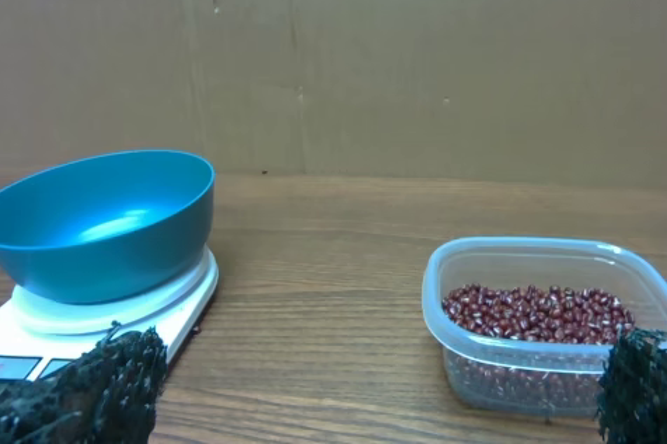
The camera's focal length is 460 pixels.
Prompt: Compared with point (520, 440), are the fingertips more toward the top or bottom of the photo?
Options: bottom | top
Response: top

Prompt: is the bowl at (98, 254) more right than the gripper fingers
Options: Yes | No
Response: No

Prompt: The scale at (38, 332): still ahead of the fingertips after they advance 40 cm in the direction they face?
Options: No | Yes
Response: No

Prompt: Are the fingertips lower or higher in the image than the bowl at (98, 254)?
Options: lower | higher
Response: lower

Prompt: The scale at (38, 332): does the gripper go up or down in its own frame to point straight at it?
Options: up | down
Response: down

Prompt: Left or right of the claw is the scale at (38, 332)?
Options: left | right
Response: left

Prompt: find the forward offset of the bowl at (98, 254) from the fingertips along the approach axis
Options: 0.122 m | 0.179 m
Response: 0.179 m

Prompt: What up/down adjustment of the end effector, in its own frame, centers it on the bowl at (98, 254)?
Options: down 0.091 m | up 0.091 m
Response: down 0.091 m

